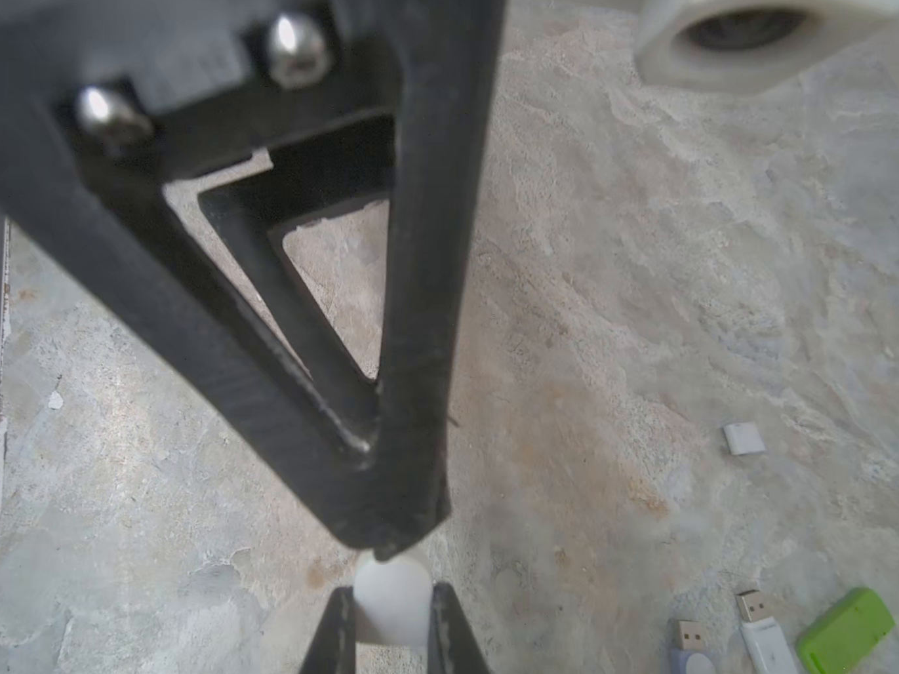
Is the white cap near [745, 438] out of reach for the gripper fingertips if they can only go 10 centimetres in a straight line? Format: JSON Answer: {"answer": true}
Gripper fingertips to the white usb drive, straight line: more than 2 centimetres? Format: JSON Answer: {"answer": false}
